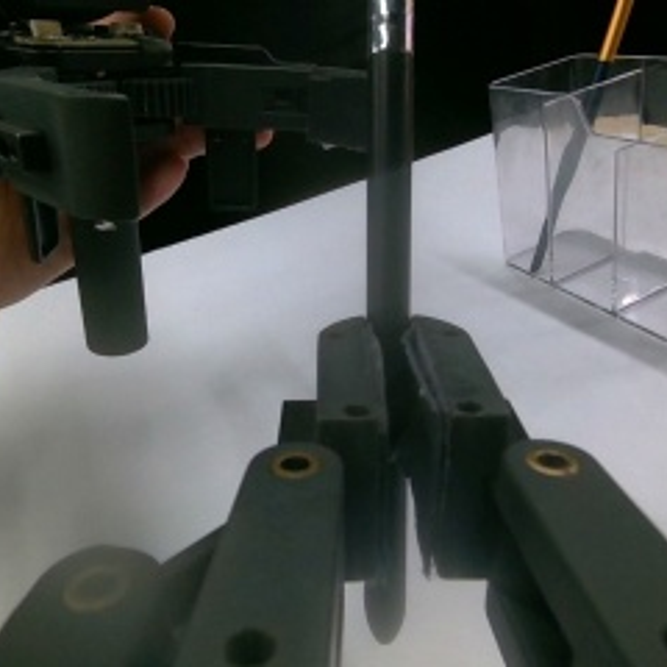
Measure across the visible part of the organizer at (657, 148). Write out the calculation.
Actual size ≈ 12.4 cm
Opposite edges: (654, 333), (663, 58)
Size in pixels = √((663 − 654)² + (333 − 58)²) = 275 px
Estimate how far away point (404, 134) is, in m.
0.09
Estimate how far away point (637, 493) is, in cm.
19.7
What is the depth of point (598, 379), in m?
0.25
